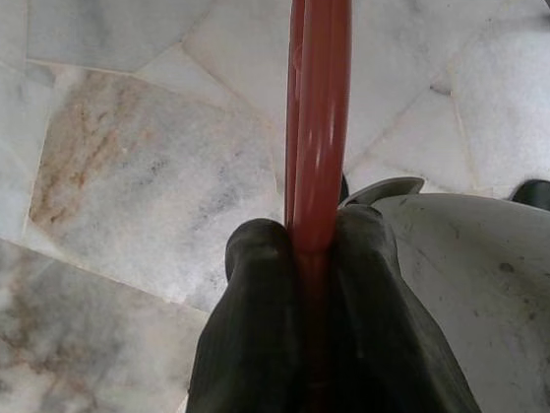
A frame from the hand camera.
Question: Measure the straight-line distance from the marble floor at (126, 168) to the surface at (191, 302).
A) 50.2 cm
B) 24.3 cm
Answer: B

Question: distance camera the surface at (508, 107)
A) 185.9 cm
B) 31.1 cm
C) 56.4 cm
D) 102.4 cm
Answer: C

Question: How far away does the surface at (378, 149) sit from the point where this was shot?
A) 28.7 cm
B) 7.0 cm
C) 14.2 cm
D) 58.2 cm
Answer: D

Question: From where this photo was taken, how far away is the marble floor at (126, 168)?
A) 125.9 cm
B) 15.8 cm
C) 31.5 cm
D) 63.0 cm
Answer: D

